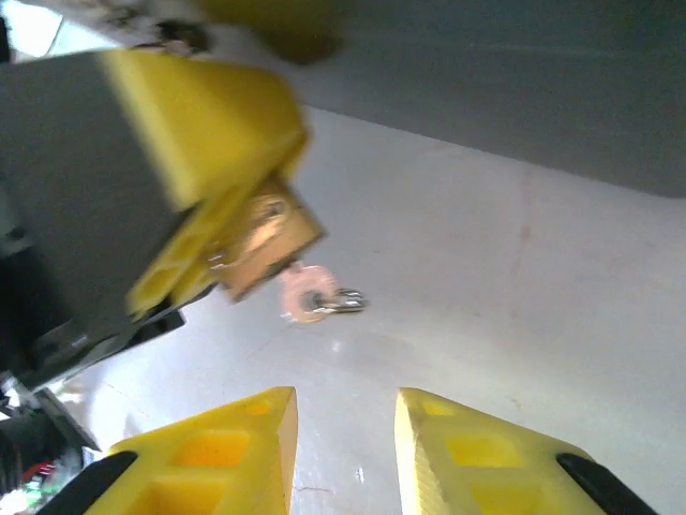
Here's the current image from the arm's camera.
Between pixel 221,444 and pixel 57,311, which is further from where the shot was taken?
pixel 57,311
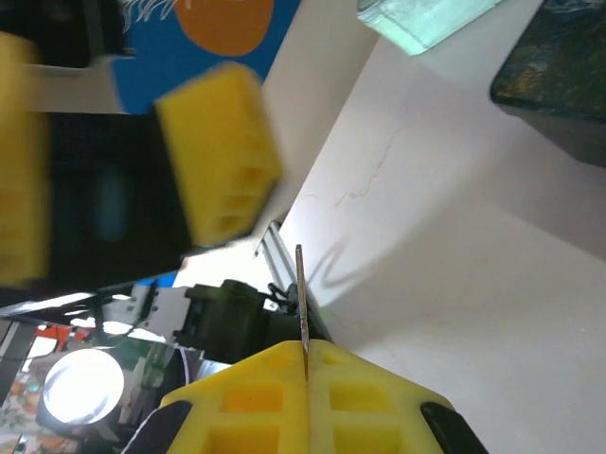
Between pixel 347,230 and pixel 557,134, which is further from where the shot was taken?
pixel 347,230
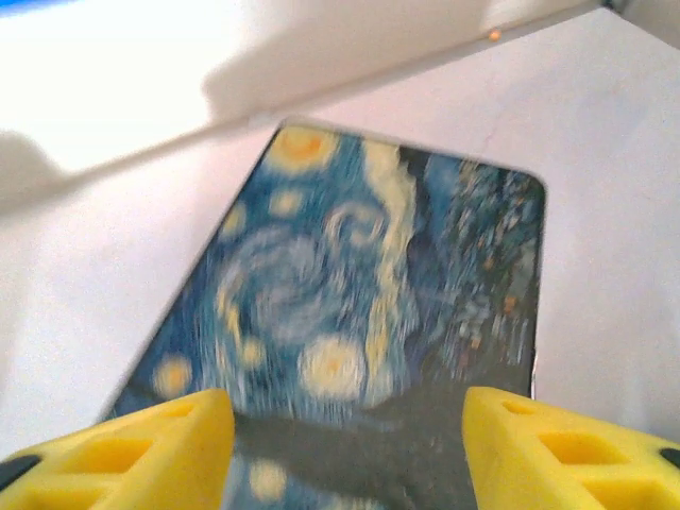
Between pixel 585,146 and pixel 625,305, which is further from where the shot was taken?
pixel 585,146
